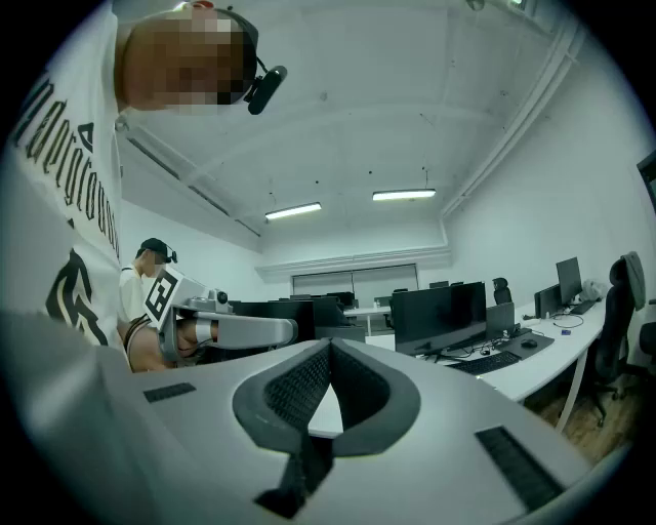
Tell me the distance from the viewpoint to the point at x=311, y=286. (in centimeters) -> That's 445.1 cm.
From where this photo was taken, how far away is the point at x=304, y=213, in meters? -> Its depth is about 4.014 m.
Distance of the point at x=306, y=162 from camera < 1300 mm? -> nope
